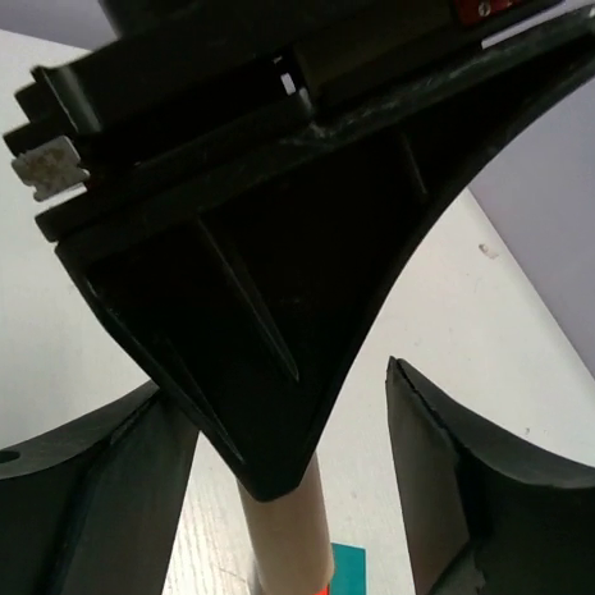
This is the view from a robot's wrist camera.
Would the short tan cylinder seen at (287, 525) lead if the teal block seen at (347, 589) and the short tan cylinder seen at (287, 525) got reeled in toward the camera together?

Yes.

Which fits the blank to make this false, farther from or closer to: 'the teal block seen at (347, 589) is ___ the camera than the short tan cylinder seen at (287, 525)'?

Closer to.

